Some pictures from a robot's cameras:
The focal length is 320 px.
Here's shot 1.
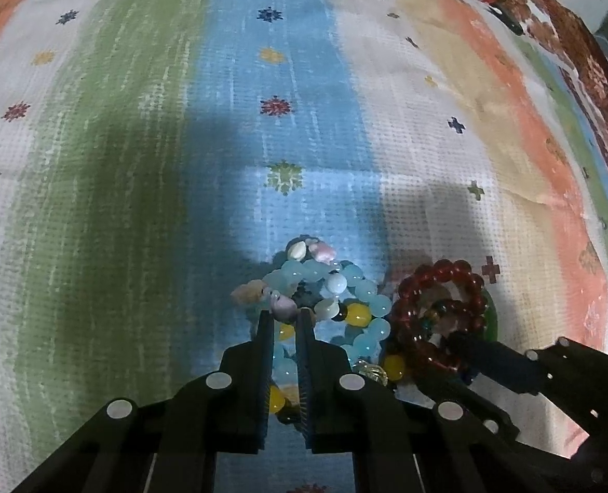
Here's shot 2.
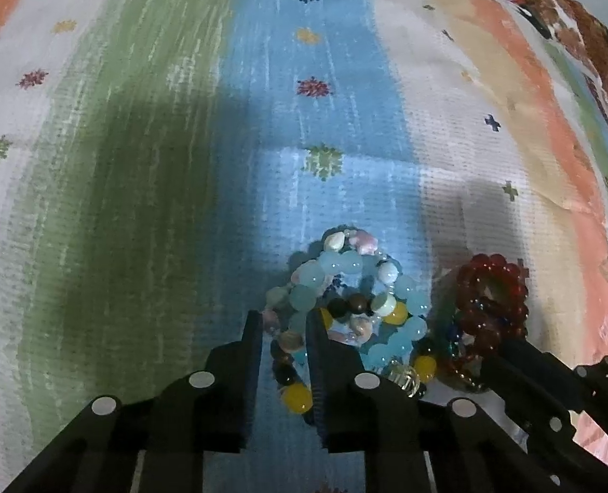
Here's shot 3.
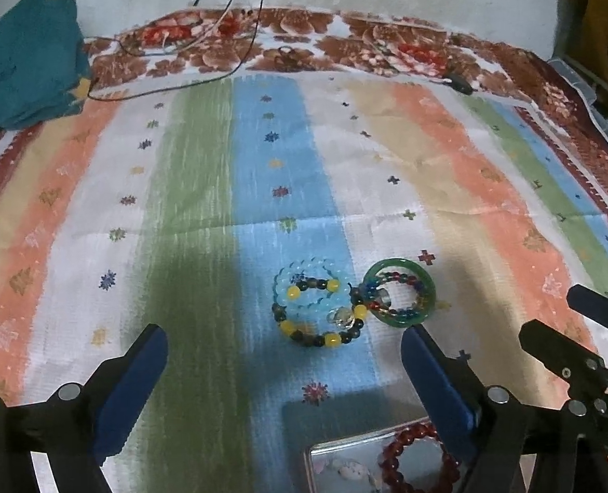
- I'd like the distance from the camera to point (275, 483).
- Measured from the camera, point (275, 483) is 18.4 cm away.
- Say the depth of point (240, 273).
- Measured from the camera, point (240, 273) is 29.9 cm away.
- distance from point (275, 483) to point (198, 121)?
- In the real scene, point (275, 483) and point (198, 121) are separated by 48.1 cm, point to point.
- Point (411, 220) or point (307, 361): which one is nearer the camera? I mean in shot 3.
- In the comparison between point (411, 220) and point (307, 361), the closer to the camera is point (307, 361).
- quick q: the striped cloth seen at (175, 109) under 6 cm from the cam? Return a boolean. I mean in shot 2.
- False
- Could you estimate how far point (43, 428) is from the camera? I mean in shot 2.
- Point (43, 428) appears at a camera distance of 8.9 cm.
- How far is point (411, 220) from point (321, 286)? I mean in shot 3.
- A string stretched from point (411, 220) to point (321, 286) would measure 14.1 cm.
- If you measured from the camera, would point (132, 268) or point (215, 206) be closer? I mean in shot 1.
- Measured from the camera, the closer of point (132, 268) and point (215, 206) is point (132, 268).
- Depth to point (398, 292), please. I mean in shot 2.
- The distance between the lens and point (398, 292) is 15.2 cm.
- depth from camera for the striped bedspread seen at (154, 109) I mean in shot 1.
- Measured from the camera, the striped bedspread seen at (154, 109) is 16.7 cm away.
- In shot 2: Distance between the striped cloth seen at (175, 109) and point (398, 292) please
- The actual distance between the striped cloth seen at (175, 109) and point (398, 292) is close to 15.0 cm.
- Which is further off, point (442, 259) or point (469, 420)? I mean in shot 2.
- For point (442, 259) versus point (469, 420), the deeper object is point (442, 259).
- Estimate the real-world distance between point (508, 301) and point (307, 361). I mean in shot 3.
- Point (307, 361) lies at a distance from point (508, 301) of about 23.4 cm.
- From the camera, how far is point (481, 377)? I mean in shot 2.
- Point (481, 377) appears at a camera distance of 12.7 cm.
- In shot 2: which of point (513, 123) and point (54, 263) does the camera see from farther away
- Checking point (513, 123) against point (54, 263), the farther from the camera turns out to be point (513, 123).
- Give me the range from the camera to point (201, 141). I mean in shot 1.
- The picture puts point (201, 141) at a depth of 16.9 cm.
